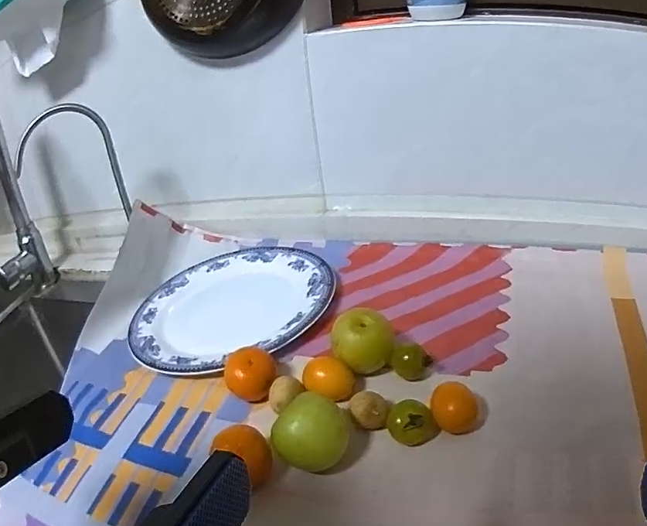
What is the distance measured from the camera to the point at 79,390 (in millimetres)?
412

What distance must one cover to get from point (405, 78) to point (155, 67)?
0.321 m

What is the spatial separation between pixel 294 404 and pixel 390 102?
323 millimetres

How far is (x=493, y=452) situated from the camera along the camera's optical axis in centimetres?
27.1

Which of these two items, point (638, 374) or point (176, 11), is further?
point (176, 11)

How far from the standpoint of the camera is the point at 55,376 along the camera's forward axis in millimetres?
492

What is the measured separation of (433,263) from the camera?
19.26 inches

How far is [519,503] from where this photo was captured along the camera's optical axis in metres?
0.233

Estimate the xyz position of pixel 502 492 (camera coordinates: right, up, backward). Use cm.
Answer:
(10.1, -13.6, -24.4)

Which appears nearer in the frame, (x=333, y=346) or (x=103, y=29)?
(x=333, y=346)

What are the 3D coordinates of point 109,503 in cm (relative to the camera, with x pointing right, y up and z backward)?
(-16.6, -16.2, -29.0)

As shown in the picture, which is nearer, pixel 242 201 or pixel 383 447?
pixel 383 447

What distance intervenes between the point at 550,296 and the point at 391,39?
0.297 metres

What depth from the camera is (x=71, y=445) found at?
1.144ft

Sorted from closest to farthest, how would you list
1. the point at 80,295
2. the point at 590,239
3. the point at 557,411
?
the point at 557,411 < the point at 590,239 < the point at 80,295

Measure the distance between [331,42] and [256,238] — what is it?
254 millimetres

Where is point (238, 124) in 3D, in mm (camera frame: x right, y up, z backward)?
(-107, 163, -549)

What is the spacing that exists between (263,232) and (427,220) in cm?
20.7

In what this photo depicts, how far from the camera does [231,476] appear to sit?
101mm

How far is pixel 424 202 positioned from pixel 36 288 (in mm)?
629

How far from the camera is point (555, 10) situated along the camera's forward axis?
41.4 centimetres

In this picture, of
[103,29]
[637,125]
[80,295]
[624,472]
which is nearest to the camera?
[624,472]

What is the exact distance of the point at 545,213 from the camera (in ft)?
1.495
